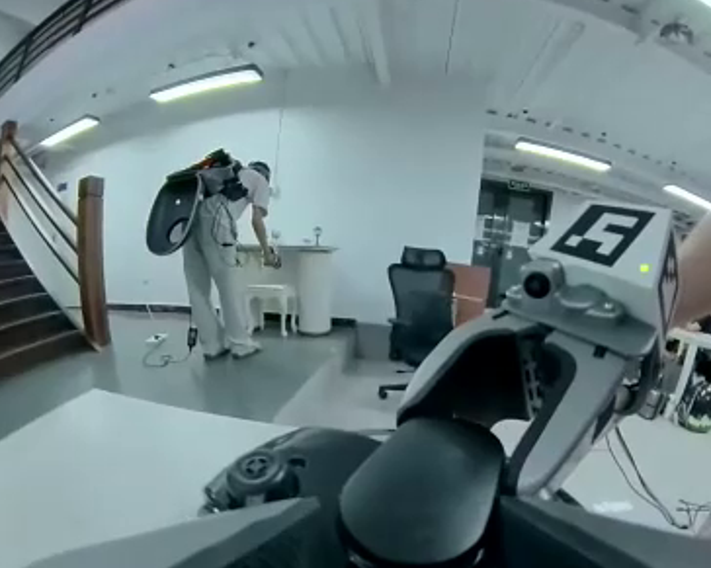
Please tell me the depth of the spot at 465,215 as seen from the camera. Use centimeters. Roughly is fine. 275 cm.
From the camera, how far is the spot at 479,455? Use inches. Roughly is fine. 4 in.
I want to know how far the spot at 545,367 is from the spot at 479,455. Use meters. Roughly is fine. 0.08 m.
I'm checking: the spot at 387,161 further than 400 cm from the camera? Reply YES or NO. NO.
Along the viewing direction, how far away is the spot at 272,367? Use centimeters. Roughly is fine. 179 cm.
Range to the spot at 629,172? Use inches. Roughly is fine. 122 in.
